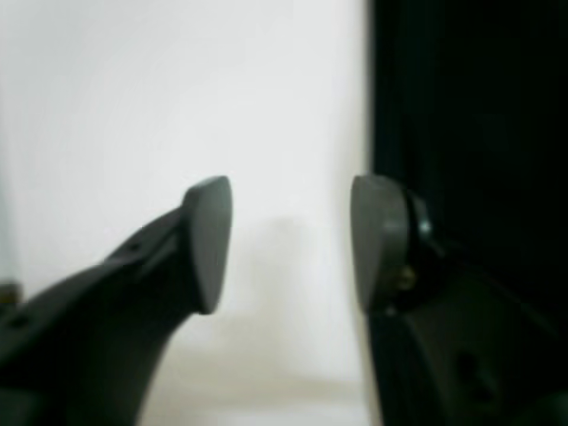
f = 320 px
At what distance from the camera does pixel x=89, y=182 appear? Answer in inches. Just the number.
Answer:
10.5
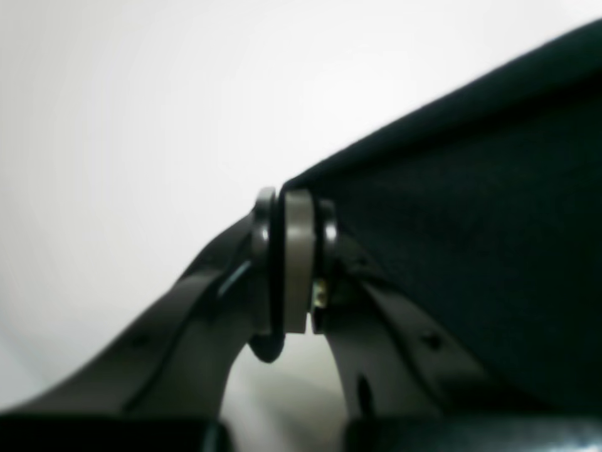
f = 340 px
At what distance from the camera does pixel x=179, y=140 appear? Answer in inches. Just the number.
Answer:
21.4
